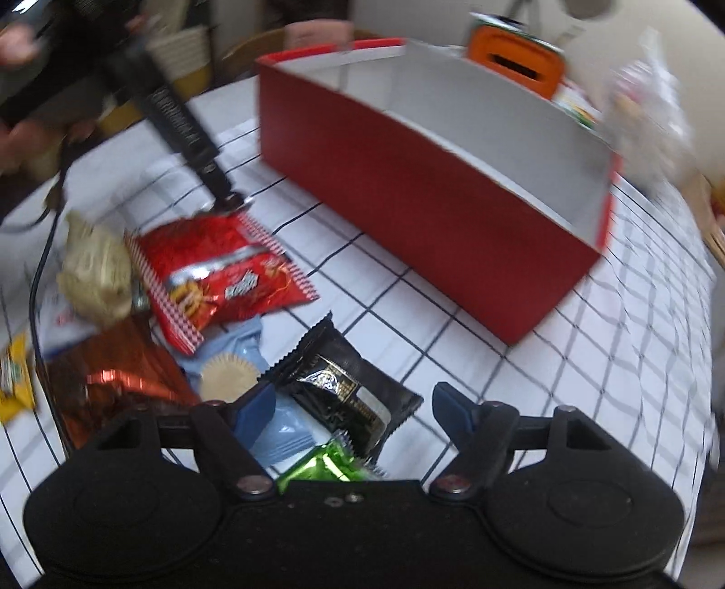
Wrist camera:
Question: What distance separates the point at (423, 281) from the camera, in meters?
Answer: About 0.242 m.

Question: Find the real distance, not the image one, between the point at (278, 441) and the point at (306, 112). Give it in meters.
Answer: About 0.213 m.

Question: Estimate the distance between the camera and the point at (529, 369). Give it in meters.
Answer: About 0.216 m.

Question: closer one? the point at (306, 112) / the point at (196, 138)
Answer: The point at (196, 138).

